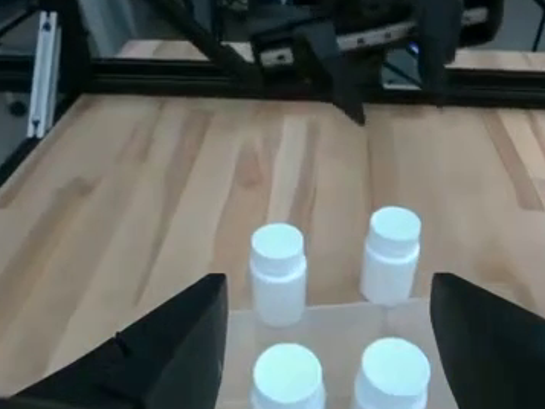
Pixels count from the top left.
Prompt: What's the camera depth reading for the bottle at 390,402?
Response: Approx. 25.1 cm.

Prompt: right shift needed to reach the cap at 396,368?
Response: Yes.

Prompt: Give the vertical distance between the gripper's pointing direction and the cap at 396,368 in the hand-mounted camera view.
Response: Down: 10.9 cm.

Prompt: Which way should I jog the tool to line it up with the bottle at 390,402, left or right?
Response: Right.

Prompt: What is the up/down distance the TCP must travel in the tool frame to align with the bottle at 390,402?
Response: Down: 12.1 cm.

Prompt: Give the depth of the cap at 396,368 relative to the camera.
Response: Approx. 25.8 cm.

